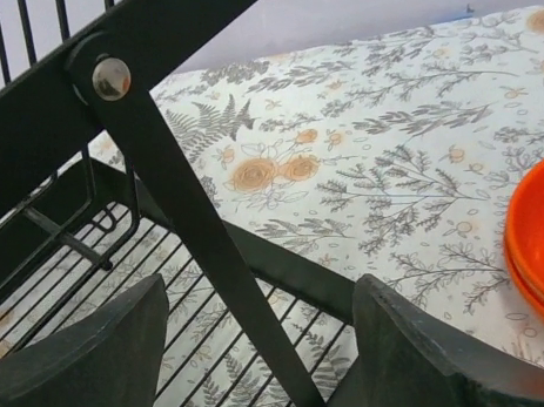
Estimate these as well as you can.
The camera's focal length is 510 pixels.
In this image, the depth of point (423, 149) is roughly 0.391 m.
The distance between the camera and point (397, 183) comes out to 0.375 m.
In camera coordinates, point (72, 271) has a depth of 0.417 m.
How much farther point (422, 326) is than point (74, 378) from the camera: 0.022 m.
From the lens, point (441, 156) is about 0.381 m away.
The camera sees point (170, 401) at a depth of 0.310 m.
As the crow flies, point (170, 401) to point (423, 149) is 0.256 m.
